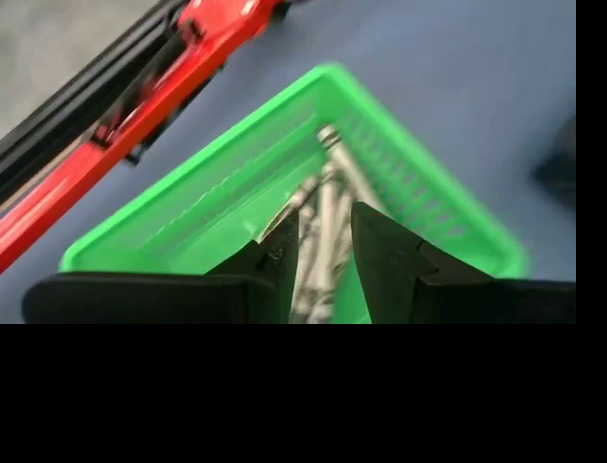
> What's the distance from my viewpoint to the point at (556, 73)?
Its depth is about 174 mm.
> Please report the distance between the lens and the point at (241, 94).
About 207 mm from the camera.
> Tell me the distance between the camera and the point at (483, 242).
Depth: 107 mm.
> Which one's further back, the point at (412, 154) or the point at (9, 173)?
The point at (9, 173).
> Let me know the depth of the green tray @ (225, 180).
Its depth is about 150 mm.
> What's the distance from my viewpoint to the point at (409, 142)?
That's 118 mm.
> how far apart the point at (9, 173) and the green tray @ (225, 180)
It's about 172 mm.
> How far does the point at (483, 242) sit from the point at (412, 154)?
That's roughly 41 mm.
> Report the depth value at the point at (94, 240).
That's 128 mm.
